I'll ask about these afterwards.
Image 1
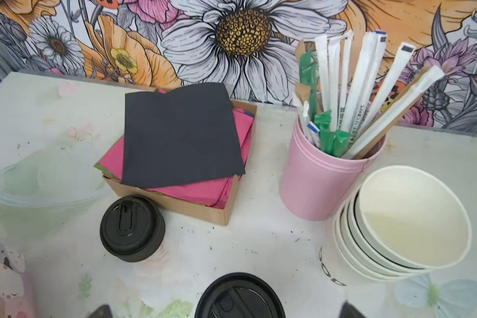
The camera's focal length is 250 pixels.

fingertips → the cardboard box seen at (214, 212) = 26.9 centimeters
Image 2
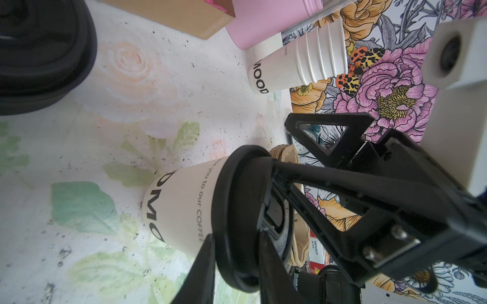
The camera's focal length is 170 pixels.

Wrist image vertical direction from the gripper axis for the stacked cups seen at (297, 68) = up
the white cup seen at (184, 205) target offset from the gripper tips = 3.5 centimeters left / 0.6 centimeters up / 2.1 centimeters forward
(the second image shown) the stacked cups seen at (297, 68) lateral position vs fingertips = 10.8 centimeters right
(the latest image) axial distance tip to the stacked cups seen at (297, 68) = 27.7 centimeters
